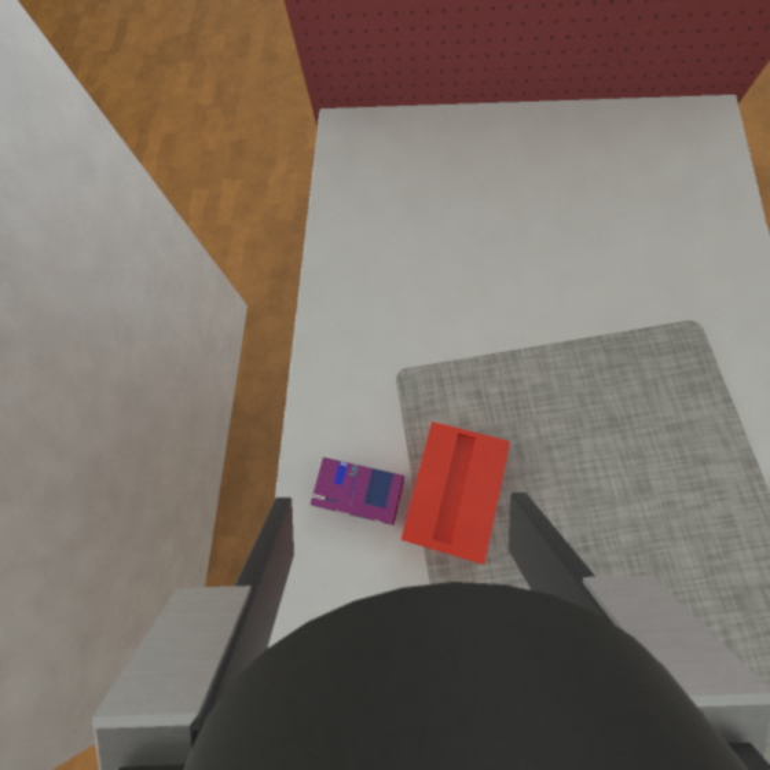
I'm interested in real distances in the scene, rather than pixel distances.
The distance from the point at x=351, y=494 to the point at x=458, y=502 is 4.1 in.
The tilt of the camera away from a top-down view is 19°.
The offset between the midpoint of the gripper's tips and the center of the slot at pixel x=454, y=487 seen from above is 2.2 in.
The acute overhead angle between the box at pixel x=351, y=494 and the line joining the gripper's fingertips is 15°.
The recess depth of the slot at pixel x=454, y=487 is 0.3 in.
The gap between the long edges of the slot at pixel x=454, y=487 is 0.7 in.
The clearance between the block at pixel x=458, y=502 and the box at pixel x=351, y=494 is 0.5 in.
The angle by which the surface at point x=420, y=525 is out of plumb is 90°.
